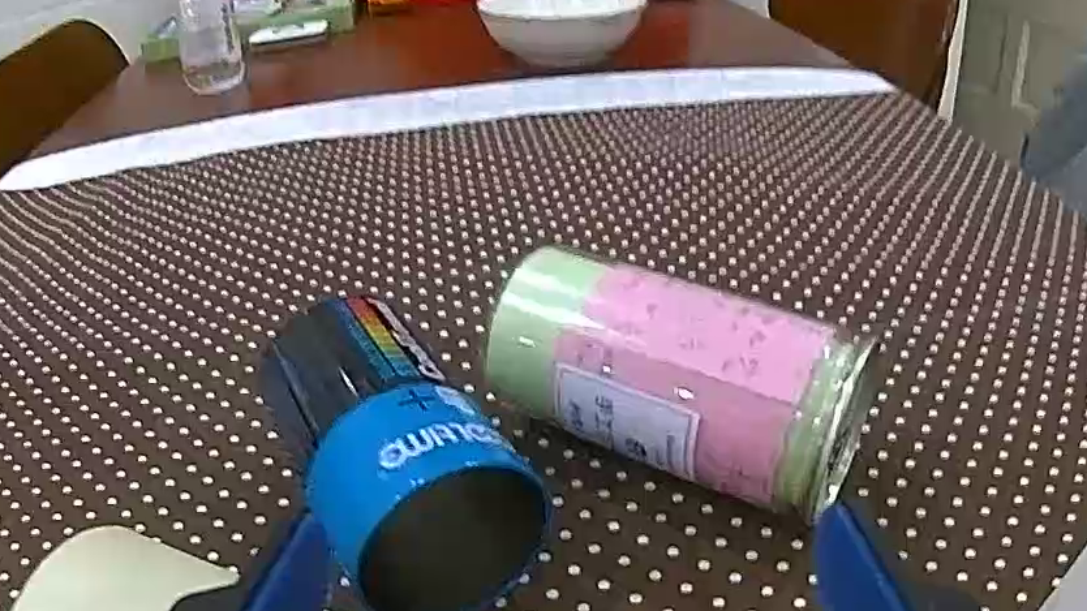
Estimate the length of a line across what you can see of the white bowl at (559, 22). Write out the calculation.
Actual size ≈ 15.0 cm
Opposite edges: (484, 25), (637, 25)
Apparent size = 637 − 484 = 153 px
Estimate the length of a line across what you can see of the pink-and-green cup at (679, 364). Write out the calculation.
Actual size ≈ 6.5 cm
Opposite edges: (647, 464), (704, 287)
Apparent size = √((704 − 647)² + (464 − 287)²) = 186 px
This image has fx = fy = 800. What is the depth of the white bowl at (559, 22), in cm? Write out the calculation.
Depth = focal length × actual size ÷ apparent size = 800 × 15.0 ÷ 153 = 78.4 cm
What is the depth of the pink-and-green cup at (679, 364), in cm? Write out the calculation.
Depth = focal length × actual size ÷ apparent size = 800 × 6.5 ÷ 186 = 28.0 cm
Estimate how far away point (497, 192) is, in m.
0.513
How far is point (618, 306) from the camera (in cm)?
27.9
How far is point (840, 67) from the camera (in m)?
0.743
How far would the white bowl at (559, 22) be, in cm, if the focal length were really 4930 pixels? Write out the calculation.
Depth = focal length × actual size ÷ apparent size = 4930 × 15.0 ÷ 153 = 483.3 cm
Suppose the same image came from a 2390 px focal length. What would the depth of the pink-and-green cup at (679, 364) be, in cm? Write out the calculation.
Depth = focal length × actual size ÷ apparent size = 2390 × 6.5 ÷ 186 = 83.5 cm
